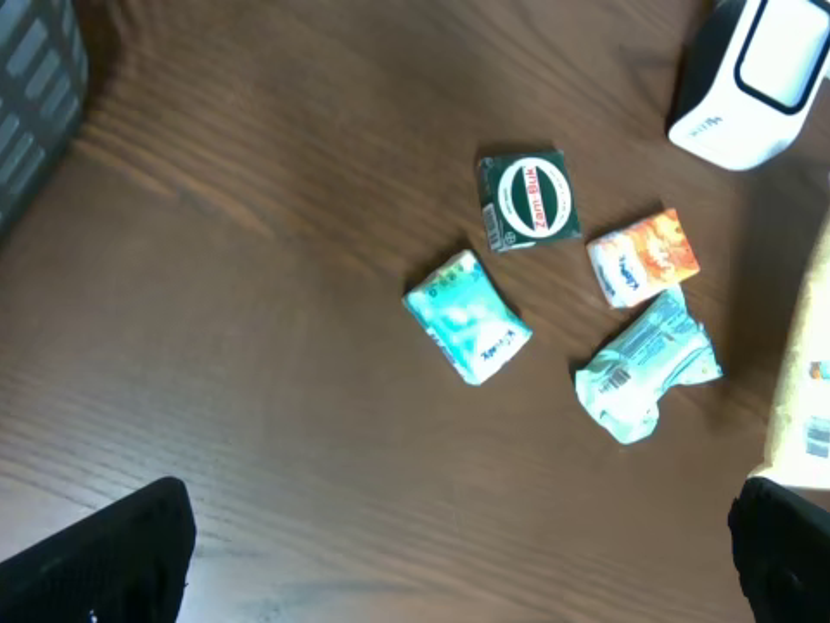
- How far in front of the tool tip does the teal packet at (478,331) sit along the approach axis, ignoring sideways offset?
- 24.7 centimeters
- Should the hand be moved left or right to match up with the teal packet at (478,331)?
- Right
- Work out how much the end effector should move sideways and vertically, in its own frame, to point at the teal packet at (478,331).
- Right 1.4 centimeters, down 9.7 centimeters
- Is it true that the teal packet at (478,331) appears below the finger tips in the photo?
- No
